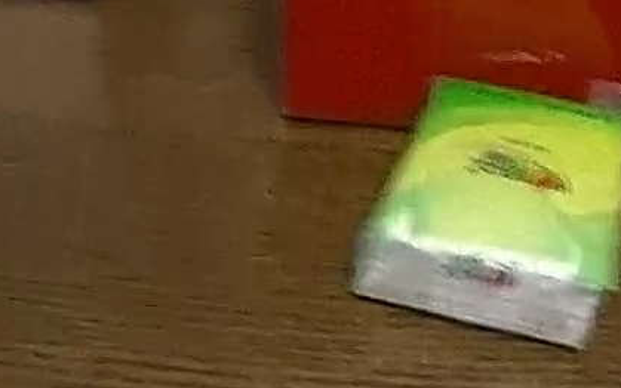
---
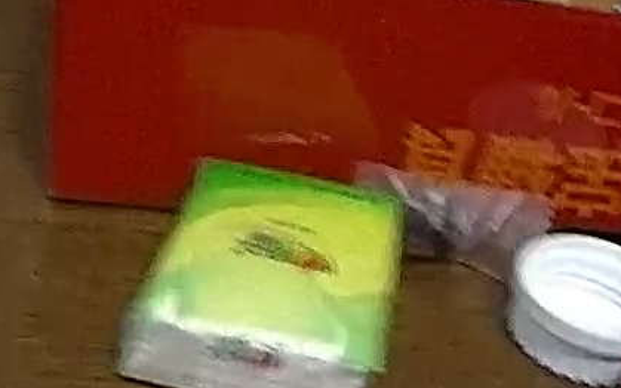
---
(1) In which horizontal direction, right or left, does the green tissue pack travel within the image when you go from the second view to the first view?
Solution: Right.
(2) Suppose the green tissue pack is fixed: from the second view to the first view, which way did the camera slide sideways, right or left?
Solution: Left.
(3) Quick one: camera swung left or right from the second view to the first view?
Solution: Left.
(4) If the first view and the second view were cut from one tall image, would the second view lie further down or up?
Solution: Up.
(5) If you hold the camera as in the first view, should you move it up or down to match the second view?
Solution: Up.
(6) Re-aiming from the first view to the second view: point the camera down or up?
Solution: Up.
